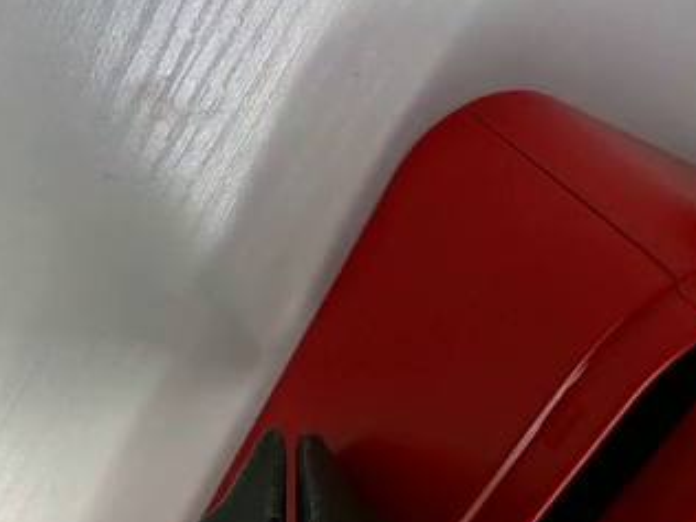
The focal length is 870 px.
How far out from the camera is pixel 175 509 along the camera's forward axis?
168 mm

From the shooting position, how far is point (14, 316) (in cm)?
12.9

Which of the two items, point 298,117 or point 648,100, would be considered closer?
point 298,117

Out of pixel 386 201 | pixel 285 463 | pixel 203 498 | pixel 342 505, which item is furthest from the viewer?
pixel 203 498

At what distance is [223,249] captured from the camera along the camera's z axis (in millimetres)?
140

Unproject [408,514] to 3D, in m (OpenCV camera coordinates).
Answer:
(0.009, 0.036, 0.121)

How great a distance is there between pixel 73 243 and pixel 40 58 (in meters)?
0.03

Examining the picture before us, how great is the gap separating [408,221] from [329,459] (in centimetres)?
4.0

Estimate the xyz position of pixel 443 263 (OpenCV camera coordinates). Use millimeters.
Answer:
(14, 1, 132)

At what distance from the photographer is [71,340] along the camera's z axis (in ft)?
0.45

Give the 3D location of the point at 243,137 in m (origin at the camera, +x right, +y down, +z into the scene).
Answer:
(-0.016, -0.018, 0.131)

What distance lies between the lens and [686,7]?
0.16m

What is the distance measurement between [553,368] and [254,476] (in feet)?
0.14

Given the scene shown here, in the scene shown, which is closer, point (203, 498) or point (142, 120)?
point (142, 120)

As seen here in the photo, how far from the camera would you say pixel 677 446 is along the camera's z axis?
0.11 metres

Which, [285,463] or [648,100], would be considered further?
[648,100]

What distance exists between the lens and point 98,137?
121mm

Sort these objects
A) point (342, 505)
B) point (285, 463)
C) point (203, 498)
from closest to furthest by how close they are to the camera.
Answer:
1. point (342, 505)
2. point (285, 463)
3. point (203, 498)

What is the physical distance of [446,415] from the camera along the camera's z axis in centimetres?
12.1

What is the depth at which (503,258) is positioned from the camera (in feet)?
0.40

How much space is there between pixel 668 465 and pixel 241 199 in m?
0.07

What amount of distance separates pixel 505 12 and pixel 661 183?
38mm
